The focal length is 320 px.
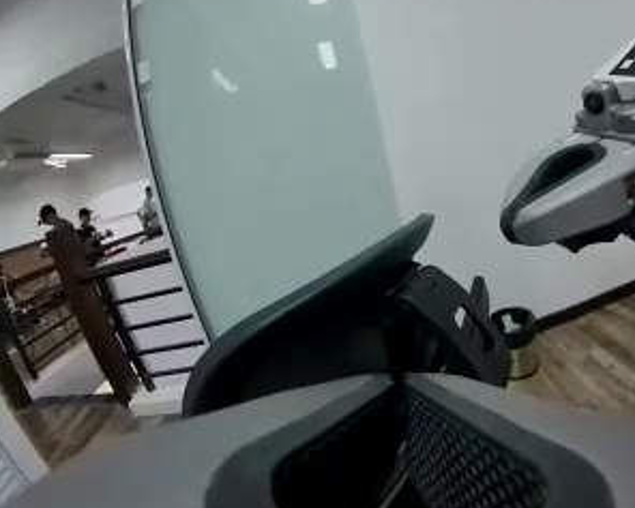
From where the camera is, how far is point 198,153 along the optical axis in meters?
1.45

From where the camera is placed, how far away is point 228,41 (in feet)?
4.27

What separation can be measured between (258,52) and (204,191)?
0.68 m

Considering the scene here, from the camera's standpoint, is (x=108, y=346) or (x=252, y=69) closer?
(x=252, y=69)

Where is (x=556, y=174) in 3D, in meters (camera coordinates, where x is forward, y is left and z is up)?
(0.189, -0.173, 0.056)

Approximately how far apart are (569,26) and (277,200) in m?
2.03

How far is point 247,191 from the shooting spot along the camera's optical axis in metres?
1.50

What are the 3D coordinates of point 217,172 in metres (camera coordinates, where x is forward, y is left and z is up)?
(1.474, 0.466, 0.364)

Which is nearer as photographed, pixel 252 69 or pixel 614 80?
pixel 614 80

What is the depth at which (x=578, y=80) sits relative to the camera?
53.25 inches

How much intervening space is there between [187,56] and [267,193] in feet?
2.42

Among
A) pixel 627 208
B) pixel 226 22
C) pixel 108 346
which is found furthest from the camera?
pixel 108 346

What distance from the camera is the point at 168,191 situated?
4.913 feet

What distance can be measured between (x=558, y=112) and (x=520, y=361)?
4.921 ft

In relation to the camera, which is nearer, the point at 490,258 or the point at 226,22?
the point at 226,22

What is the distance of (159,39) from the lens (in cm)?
129.7

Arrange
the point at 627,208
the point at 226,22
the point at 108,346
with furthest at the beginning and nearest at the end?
the point at 108,346, the point at 226,22, the point at 627,208

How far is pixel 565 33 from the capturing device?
4.229 feet

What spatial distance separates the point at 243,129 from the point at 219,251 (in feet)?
1.91

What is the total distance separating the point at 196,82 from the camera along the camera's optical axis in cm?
135.5

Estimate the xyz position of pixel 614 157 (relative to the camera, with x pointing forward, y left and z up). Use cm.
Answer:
(13.9, -18.0, 5.6)

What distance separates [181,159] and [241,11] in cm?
73.0

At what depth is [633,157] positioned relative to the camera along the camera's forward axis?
0.13 metres
